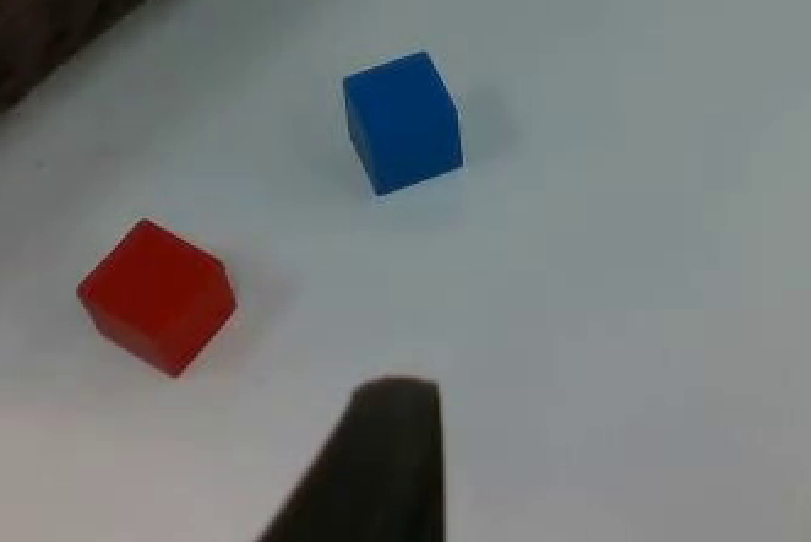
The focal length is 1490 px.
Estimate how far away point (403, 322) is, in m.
0.445
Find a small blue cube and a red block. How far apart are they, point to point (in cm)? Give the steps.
Small blue cube: pixel (400, 109), depth ≈ 45.8 cm
Red block: pixel (155, 297), depth ≈ 42.1 cm
Gap across the image ≈ 8.4 cm
Depth gap = 45.8 - 42.1 = 3.7 cm
Total distance = √(gap across the image² + depth gap²) = √(8.4² + 3.7²) = 9.2 cm
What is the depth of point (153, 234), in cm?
43.5
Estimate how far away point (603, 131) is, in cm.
48.8
